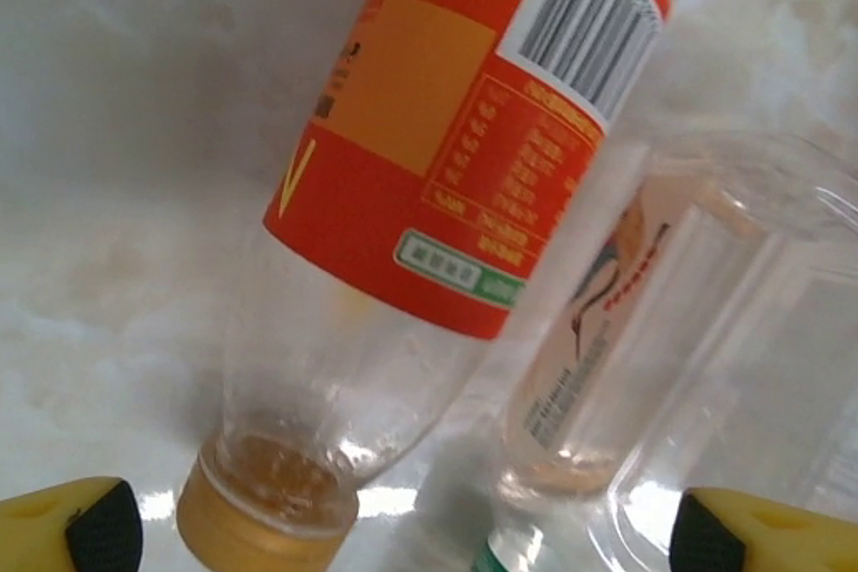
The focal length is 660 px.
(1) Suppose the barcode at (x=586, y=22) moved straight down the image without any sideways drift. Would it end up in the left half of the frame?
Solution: No
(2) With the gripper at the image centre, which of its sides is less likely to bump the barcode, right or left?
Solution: Left
